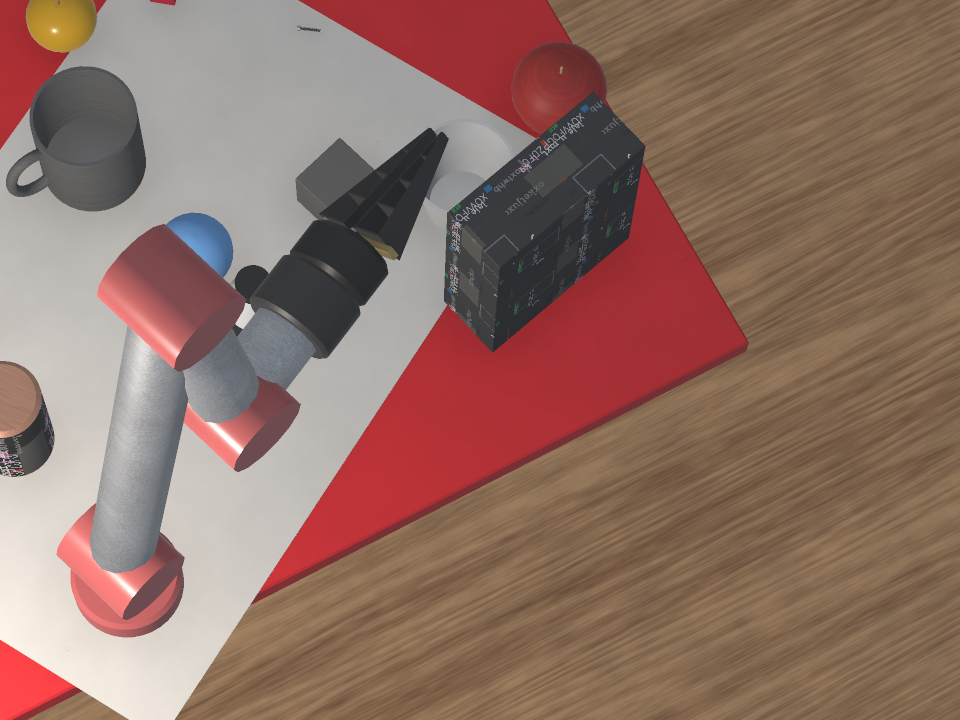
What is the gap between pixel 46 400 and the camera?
9.828ft

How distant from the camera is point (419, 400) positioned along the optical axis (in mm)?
3005

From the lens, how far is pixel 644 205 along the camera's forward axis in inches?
120.66

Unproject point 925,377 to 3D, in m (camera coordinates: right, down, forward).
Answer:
(0.490, 0.019, 3.867)

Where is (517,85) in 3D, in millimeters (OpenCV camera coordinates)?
(32, -237, 3036)

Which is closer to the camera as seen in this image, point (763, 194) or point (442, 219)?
point (442, 219)

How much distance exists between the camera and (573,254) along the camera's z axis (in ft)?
9.69

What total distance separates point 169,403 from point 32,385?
1.144 ft

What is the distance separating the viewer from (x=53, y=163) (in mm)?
2961

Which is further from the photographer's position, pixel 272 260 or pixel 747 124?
pixel 747 124

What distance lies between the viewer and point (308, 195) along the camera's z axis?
3015 mm

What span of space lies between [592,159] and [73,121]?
1.655 ft

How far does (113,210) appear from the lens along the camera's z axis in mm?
3050

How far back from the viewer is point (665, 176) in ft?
12.90

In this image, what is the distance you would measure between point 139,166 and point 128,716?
1.563ft

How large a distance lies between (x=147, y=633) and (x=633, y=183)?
0.55 meters
